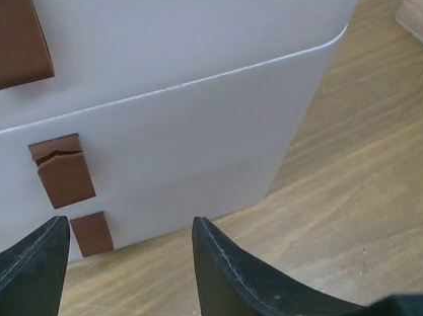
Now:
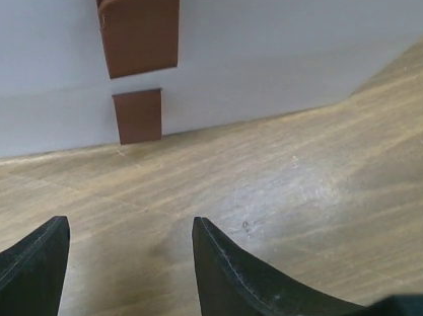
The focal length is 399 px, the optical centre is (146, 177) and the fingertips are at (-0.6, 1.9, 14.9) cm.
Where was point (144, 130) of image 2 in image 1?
[99, 243]
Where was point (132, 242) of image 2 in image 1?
out of view
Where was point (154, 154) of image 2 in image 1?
[116, 263]
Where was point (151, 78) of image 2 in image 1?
[87, 205]
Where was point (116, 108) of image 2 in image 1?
[73, 229]
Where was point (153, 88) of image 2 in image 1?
[97, 212]
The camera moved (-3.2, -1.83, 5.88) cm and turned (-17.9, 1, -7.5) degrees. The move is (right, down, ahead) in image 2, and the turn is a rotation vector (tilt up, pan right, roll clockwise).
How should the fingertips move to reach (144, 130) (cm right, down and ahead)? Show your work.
Same point in image 1: (99, 243)
Lens distortion: small
Corrected for the turn = (99, 243) rotated by (17.9, -1, 7.5) degrees = (92, 110)
Parallax in x = 92 - 144 = -52 px
Pixels from centre = 92 - 146 = -54 px
Depth = (focal length * move right - pixels from centre * move ahead) / parallax = (399 * (-3.2) - (-54) * 5.88) / (-52) = (-1276.8 - (-317.52)) / (-52) = -959.28 / (-52) = 18.4 cm
Right of the camera = (x - centre x) * depth / focal length = (144 - 146) * 18.4 / 399 = -0.1 cm
Down from the camera = (y - centre y) * depth / focal length = (130 - 177) * 18.4 / 399 = -2.2 cm
From the fingertips = (right, down, depth) - fingertips = (-0.1, -2.2, 18.4) - (-0.6, 1.9, 14.9) = (0.5, -4.1, 3.5) cm
If I closed now, would that point be between the fingertips? no
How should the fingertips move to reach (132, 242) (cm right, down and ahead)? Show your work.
Same point in image 1: out of view, so can't triangulate
Estimated depth ~ 21.2 cm
Right of the camera = (x - centre x) * depth / focal length = (132 - 146) * 21.2 / 399 = -0.7 cm
Down from the camera = (y - centre y) * depth / focal length = (242 - 177) * 21.2 / 399 = 3.5 cm
From the fingertips = (right, down, depth) - fingertips = (-0.7, 3.5, 21.2) - (-0.6, 1.9, 14.9) = (-0.1, 1.6, 6.3) cm
If I closed now, would that point be between the fingertips? no
